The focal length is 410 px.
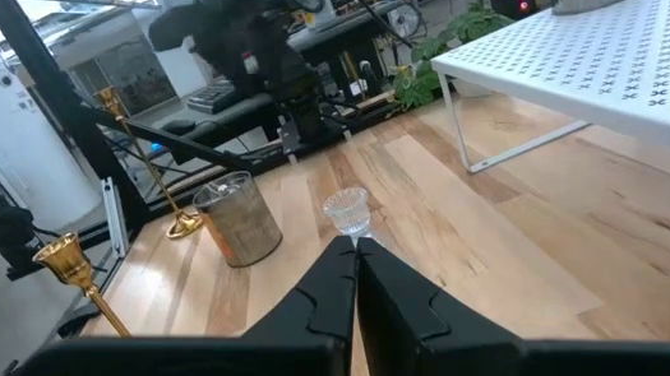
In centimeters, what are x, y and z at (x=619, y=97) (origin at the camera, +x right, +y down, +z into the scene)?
(14.4, -4.6, 21.4)

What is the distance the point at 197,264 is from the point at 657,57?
0.516 metres

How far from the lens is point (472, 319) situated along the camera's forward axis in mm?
65

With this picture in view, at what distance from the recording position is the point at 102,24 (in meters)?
3.607

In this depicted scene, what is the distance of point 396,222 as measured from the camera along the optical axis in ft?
1.497

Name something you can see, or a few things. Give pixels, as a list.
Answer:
- clear glass vase (349, 210)

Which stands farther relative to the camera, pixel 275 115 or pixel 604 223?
pixel 275 115

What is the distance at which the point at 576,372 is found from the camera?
0.037 meters

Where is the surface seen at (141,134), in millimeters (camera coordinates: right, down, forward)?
(-343, -95, 713)

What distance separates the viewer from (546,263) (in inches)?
12.75

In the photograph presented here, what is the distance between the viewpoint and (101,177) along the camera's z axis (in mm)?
723

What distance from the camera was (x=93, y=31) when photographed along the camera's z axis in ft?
11.805

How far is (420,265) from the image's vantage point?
37.7cm

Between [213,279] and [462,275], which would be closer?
[462,275]

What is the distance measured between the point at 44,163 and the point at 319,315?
3.919 meters

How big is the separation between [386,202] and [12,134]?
362.9cm

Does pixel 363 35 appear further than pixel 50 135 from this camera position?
No

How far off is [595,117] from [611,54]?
0.081 m
